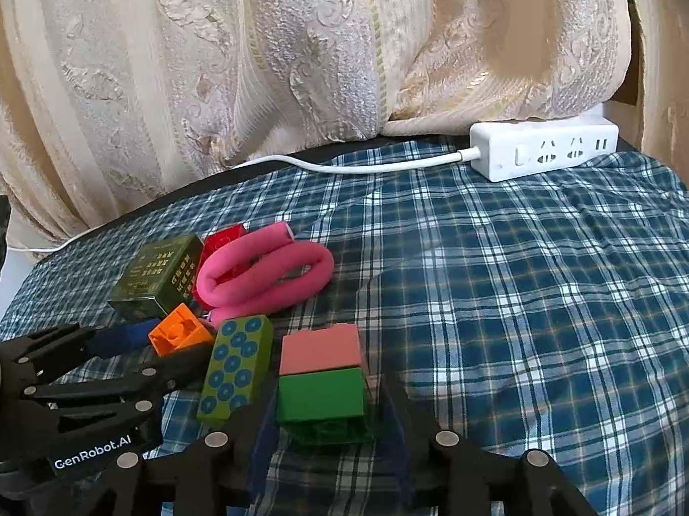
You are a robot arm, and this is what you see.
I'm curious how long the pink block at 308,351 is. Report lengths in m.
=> 0.031 m
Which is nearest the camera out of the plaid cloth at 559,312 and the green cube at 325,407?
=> The green cube
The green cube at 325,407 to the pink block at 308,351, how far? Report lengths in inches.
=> 1.0 in
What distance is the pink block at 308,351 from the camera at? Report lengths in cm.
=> 11.8 cm
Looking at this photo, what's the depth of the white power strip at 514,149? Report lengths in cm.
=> 19.6 cm
